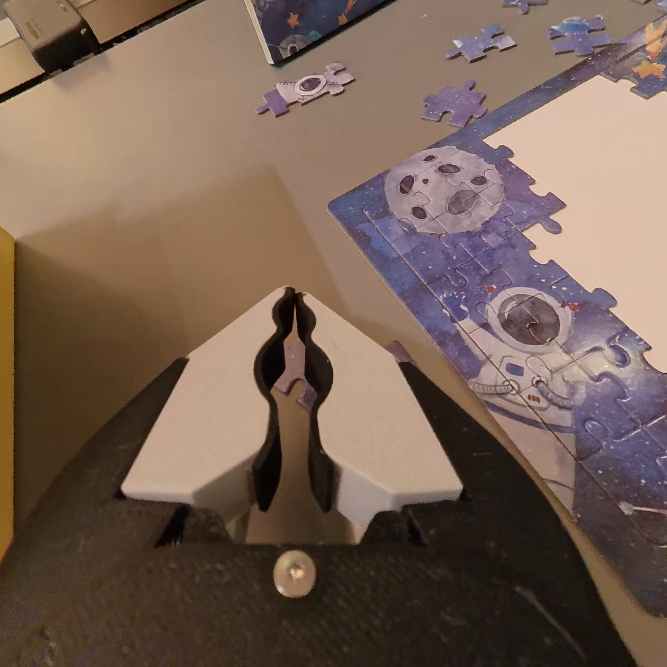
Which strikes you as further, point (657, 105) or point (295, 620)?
point (657, 105)

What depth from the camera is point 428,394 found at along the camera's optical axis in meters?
0.089

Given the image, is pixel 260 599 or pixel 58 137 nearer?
pixel 260 599

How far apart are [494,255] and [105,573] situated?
7.48 inches

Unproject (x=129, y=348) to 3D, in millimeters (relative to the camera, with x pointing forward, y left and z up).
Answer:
(188, 114, -8)

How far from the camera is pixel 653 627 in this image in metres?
0.125

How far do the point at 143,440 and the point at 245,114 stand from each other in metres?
0.260

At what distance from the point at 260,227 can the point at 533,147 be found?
0.521 feet

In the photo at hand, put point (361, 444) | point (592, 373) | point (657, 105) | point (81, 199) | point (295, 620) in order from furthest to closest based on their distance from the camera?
point (81, 199) → point (657, 105) → point (592, 373) → point (361, 444) → point (295, 620)

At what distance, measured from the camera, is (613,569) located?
13.2cm

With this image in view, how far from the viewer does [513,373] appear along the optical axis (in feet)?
0.528

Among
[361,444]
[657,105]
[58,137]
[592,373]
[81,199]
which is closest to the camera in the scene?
[361,444]

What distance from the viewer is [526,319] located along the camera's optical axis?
6.68 inches

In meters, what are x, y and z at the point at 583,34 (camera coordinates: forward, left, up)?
(0.239, -0.155, 0.188)

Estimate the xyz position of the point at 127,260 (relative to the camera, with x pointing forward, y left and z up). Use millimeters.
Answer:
(213, 130, 46)

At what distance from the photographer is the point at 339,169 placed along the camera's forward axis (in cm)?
22.1

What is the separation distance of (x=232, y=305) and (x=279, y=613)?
162 millimetres

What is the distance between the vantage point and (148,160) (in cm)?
24.9

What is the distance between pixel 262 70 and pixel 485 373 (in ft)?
0.905

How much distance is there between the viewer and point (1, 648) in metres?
0.043

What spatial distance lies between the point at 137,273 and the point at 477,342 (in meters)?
0.193

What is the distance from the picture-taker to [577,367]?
15.9 centimetres

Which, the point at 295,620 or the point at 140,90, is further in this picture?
the point at 140,90
